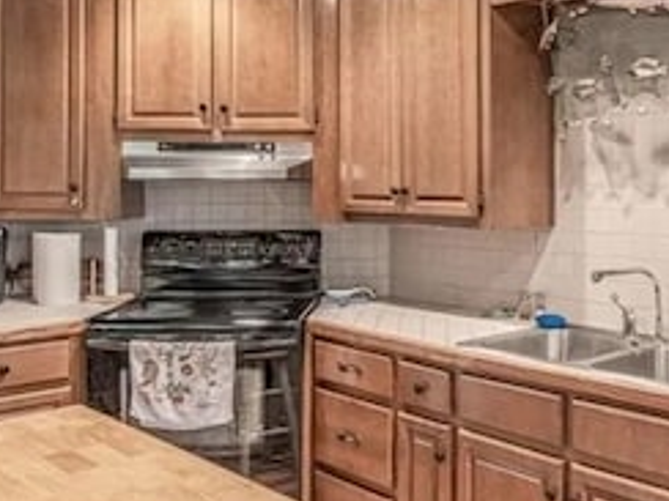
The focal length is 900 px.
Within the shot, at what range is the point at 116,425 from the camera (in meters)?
2.13

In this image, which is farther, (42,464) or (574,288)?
(574,288)

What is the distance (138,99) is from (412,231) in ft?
3.93

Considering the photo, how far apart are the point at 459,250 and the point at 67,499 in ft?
6.99

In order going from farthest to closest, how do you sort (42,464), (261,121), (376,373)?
1. (261,121)
2. (376,373)
3. (42,464)

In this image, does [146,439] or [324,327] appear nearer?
[146,439]

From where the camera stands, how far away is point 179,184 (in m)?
3.87

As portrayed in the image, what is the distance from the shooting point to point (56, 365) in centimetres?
318

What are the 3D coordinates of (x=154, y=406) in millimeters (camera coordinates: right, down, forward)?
(-593, 524, 3107)

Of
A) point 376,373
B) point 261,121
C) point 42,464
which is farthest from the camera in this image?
point 261,121

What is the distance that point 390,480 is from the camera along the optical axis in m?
2.88

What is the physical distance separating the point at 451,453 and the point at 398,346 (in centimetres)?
37

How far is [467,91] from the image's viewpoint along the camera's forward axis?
9.54 feet

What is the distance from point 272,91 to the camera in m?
3.43

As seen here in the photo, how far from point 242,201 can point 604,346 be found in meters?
1.69

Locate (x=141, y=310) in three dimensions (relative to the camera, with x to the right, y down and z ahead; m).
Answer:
(-0.70, 0.22, 3.42)

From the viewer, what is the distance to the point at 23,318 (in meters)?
3.25

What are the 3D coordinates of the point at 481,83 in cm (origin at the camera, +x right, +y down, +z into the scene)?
(48, -54, 287)

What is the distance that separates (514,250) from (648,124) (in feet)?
2.36

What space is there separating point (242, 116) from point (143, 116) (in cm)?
37

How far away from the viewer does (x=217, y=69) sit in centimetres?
344

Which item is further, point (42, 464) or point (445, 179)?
point (445, 179)

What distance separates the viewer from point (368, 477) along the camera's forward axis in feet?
9.74
